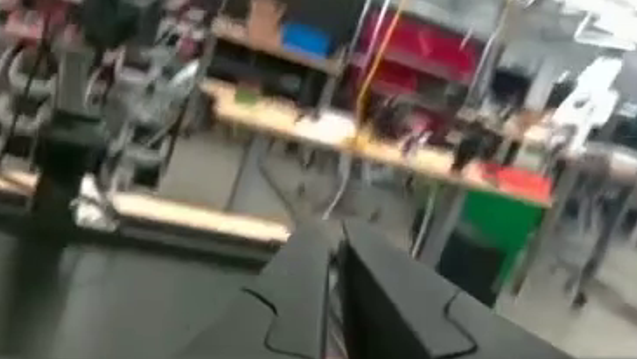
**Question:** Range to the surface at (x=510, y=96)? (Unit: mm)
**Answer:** Maybe 4325 mm.

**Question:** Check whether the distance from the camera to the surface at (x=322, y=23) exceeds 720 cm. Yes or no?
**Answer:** No.

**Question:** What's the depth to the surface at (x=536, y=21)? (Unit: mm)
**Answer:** 4636 mm.

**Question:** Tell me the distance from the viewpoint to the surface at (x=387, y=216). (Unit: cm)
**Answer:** 408.8 cm.

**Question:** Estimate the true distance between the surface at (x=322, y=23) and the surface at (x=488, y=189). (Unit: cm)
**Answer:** roughly 258.4 cm

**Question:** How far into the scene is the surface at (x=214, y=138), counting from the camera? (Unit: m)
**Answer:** Estimated at 4.065 m.

